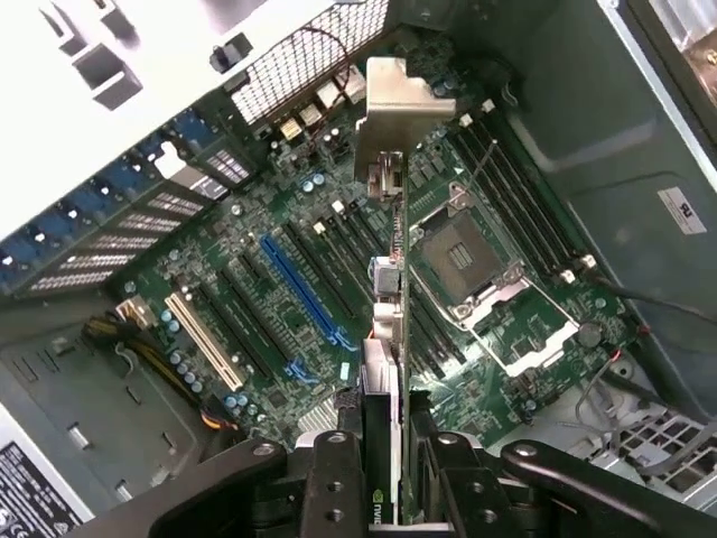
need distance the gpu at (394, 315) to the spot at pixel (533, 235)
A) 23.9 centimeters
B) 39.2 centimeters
A) 23.9 centimeters
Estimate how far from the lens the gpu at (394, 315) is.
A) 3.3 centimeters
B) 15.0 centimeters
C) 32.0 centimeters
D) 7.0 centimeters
B) 15.0 centimeters
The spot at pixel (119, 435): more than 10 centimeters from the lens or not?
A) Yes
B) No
A) Yes
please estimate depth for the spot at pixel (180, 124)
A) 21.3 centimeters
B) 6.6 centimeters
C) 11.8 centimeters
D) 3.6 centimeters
A) 21.3 centimeters
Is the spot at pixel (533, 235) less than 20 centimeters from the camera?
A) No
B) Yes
A) No
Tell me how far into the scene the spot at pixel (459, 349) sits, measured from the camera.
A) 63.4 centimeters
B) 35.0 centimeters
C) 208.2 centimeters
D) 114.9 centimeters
B) 35.0 centimeters
